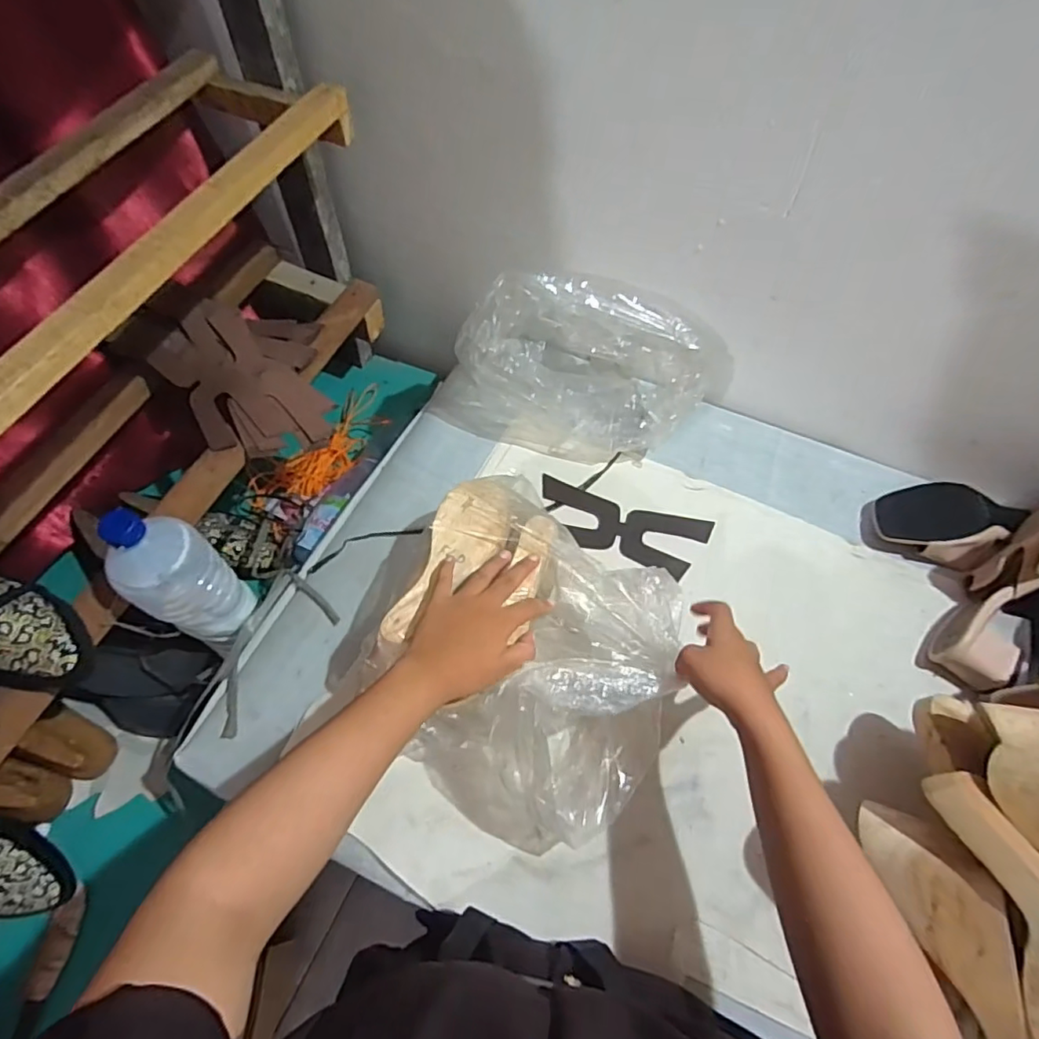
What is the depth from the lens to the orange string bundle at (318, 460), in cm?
90.3
